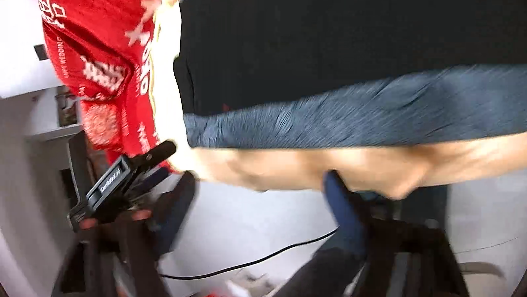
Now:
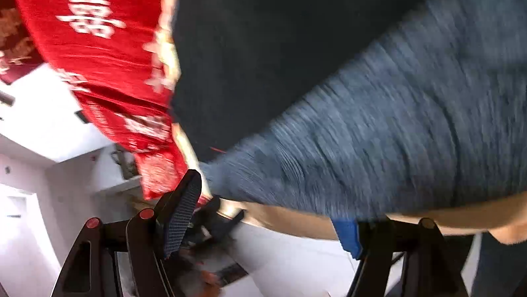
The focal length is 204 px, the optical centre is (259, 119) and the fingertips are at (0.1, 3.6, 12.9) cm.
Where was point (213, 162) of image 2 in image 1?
[211, 116]
